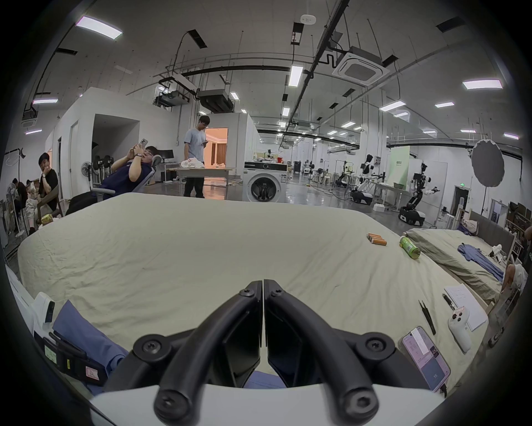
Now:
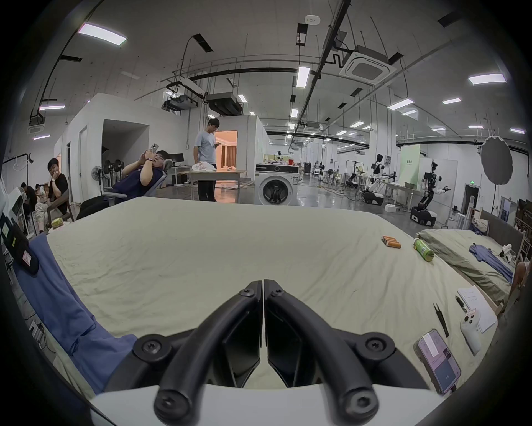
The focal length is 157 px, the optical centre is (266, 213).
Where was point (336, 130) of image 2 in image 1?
[327, 130]
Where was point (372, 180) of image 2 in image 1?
[361, 179]
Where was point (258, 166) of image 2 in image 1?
[246, 164]
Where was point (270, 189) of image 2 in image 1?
[258, 187]
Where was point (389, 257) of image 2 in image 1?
[374, 253]
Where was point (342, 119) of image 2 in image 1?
[333, 119]
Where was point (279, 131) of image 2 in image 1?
[270, 130]
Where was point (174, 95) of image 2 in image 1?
[166, 90]
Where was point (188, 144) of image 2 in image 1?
[178, 141]
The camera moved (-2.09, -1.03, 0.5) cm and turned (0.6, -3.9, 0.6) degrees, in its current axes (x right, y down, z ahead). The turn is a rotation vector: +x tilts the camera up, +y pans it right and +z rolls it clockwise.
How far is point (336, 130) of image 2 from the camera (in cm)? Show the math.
In image 1: (327, 130)
Lens distortion: too large to triangulate
Depth: about 731.2 cm
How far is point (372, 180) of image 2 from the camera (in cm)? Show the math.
In image 1: (361, 179)
Lens distortion: too large to triangulate
Depth: about 413.7 cm
